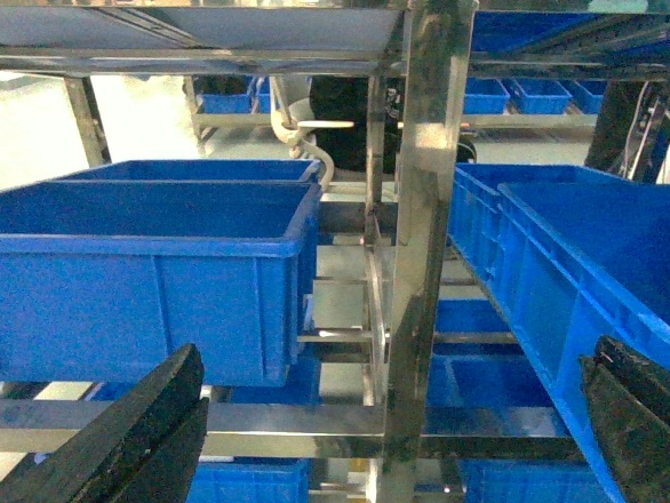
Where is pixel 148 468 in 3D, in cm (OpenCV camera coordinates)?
(-3.2, 3.8, 8.1)

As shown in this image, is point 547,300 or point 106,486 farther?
point 547,300

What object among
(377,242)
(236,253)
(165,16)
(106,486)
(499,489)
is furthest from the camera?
(377,242)

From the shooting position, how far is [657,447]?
72mm

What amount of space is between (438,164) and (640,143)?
37.99 inches

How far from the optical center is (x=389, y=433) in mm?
453

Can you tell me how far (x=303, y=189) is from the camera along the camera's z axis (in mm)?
763

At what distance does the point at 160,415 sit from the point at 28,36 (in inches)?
21.34

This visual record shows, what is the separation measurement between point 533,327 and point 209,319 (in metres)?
0.370

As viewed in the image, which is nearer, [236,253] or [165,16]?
[165,16]

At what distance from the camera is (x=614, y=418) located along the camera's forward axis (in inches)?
3.34

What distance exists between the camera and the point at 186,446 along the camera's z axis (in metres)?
0.092

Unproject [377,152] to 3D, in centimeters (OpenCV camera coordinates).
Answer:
(10.0, -23.1, 108.1)

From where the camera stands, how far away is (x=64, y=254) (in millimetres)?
469

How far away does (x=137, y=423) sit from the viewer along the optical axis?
7.8 centimetres

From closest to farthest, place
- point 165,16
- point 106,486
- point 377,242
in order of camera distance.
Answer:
point 106,486 → point 165,16 → point 377,242

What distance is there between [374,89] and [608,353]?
101.9cm

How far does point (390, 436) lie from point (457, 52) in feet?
1.157

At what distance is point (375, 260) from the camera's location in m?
0.902

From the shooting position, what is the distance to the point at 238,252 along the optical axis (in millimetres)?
450

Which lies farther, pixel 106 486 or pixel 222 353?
pixel 222 353

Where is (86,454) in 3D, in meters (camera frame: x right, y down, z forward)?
(-0.038, 0.031, 0.071)

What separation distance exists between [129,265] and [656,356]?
1.508ft
